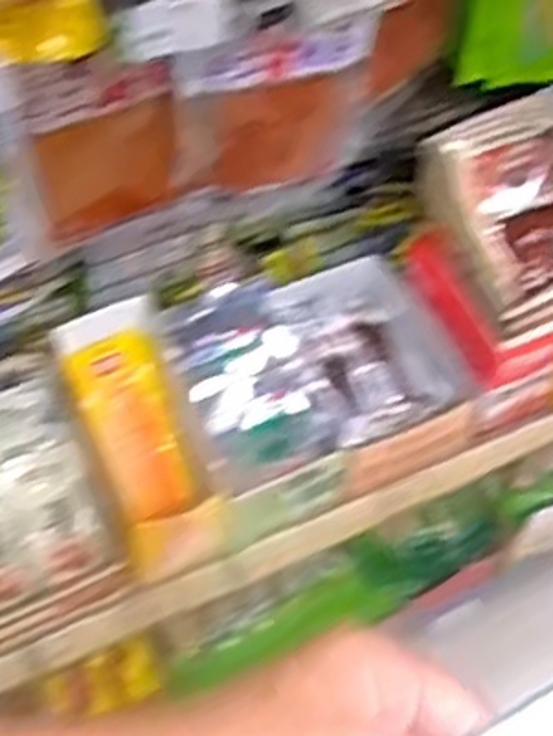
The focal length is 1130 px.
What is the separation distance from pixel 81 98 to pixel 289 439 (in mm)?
411

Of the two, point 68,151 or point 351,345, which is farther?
point 351,345

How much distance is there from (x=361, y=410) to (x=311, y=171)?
0.30m

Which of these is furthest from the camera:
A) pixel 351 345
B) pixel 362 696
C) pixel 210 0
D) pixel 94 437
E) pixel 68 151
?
pixel 351 345

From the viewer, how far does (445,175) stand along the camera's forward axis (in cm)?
106.5

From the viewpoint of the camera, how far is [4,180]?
31.93 inches

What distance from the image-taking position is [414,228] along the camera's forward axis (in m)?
1.23

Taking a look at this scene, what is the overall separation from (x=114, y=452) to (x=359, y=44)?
0.45 metres

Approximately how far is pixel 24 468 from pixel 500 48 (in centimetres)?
57.6

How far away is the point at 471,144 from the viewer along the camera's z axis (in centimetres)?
106.5

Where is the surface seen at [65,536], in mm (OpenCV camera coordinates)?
(-196, 155, 1060)

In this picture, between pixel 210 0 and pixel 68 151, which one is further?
pixel 68 151

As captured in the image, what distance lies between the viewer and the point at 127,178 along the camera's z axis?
85.9cm

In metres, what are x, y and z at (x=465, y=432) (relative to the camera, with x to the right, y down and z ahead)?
(0.191, 0.063, 1.171)

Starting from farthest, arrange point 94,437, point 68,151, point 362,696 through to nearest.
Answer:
point 94,437
point 68,151
point 362,696

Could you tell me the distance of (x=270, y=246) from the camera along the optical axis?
1243 mm

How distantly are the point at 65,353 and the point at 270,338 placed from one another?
0.655 feet

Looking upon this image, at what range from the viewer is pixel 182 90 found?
81.2cm

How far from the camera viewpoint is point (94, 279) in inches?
43.90

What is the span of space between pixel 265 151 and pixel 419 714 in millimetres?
580

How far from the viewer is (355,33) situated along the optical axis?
0.82 meters

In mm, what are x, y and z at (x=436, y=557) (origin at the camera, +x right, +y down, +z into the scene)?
(186, 219, 1369)
